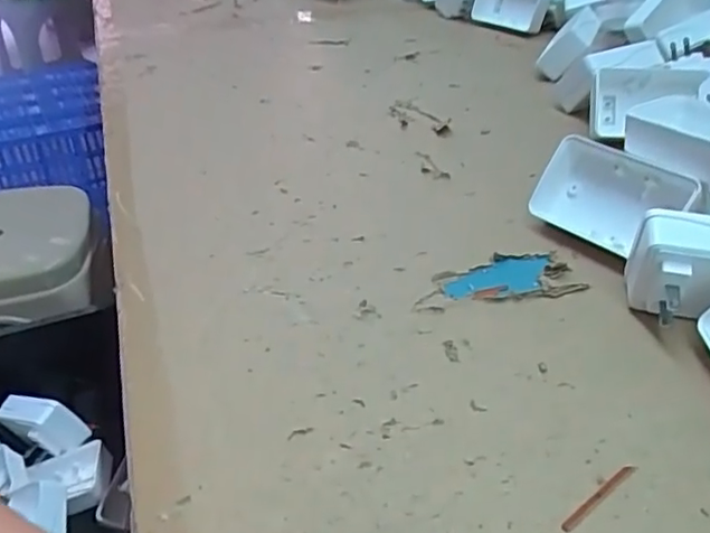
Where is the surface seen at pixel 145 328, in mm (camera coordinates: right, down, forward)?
(-109, 33, 349)

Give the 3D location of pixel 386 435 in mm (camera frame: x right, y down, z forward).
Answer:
(14, 73, 287)

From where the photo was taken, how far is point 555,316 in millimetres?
350

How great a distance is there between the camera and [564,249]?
1.330ft

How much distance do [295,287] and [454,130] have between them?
0.818 feet

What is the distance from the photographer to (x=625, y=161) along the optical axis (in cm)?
40.0

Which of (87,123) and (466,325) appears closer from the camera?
(466,325)

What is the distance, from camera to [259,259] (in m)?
0.40

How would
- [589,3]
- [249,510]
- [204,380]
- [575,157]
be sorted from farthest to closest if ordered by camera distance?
[589,3] > [575,157] > [204,380] > [249,510]

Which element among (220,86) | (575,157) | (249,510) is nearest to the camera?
(249,510)

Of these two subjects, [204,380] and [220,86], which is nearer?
[204,380]

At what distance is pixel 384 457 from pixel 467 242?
0.17 m

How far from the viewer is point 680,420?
0.29 meters

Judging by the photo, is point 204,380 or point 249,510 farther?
point 204,380

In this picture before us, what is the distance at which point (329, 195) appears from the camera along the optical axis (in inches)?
18.36

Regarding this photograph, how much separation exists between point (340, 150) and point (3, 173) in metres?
1.32

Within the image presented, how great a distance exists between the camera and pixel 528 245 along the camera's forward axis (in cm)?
40.9

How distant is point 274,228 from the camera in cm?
42.3

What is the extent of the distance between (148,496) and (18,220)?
95.1 cm

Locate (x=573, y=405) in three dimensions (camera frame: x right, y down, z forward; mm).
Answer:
(100, 64, 302)

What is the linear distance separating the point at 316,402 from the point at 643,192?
0.24m

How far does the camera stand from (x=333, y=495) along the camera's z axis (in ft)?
0.86

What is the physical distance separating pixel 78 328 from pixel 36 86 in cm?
135.0
